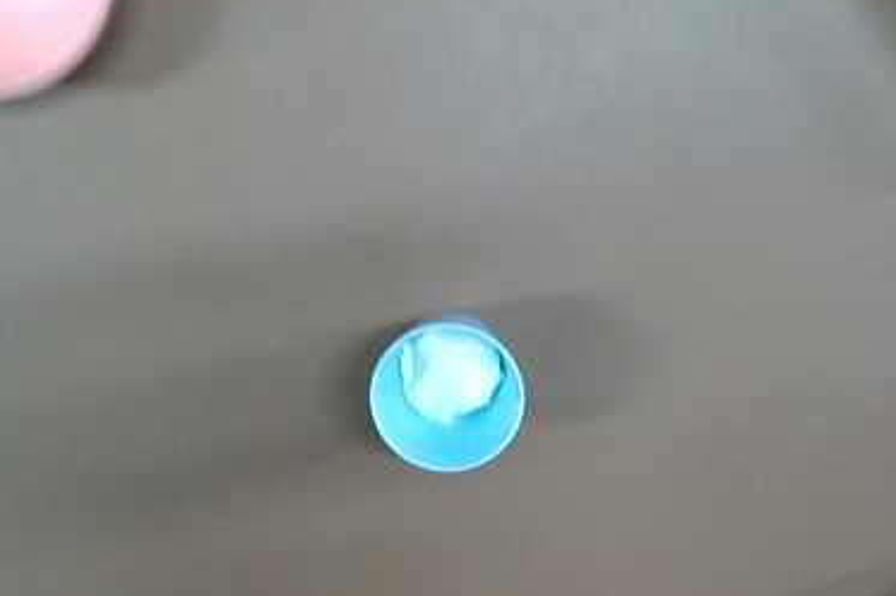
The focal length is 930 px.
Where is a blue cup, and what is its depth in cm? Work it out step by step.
Location: (448, 385)
Edges: (393, 343), (500, 450)
Size in pixels = sqrt((500 - 393)**2 + (450 - 343)**2) = 151 px
Real size ~ 8.6 cm
Depth = focal length * real size / size in pixels = 930 * 8.6 / 151 = 53.0 cm
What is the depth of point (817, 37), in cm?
49.8
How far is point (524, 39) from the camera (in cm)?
49.2
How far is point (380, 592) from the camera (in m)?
0.58
